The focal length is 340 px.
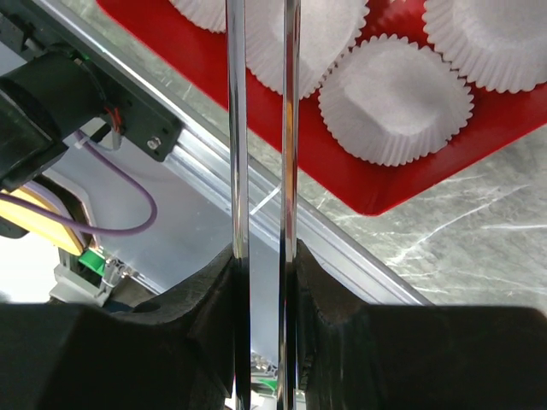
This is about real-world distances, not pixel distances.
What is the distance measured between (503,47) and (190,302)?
17.8cm

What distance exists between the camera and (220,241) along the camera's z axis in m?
0.436

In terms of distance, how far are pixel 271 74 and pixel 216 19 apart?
4.4cm

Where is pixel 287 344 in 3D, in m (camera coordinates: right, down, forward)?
(0.003, 0.047, 0.111)

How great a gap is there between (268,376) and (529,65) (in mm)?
793

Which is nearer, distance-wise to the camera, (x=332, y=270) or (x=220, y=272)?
(x=220, y=272)

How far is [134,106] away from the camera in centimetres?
30.5

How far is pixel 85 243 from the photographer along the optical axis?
622mm

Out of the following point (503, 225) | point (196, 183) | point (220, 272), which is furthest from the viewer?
point (196, 183)

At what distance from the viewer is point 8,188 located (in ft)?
0.803

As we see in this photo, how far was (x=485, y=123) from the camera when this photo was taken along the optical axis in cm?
16.2

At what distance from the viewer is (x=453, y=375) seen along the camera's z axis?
0.097 feet

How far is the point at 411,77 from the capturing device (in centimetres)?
18.8

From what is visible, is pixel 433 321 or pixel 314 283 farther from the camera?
pixel 314 283

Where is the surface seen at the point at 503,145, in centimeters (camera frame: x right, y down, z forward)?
(9.3, -2.4, 13.8)

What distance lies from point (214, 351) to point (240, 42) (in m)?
0.078

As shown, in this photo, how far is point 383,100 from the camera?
20.7 centimetres

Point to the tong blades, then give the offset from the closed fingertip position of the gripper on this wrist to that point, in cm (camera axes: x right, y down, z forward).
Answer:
(290, 128), offset (0.8, -4.0, -5.3)
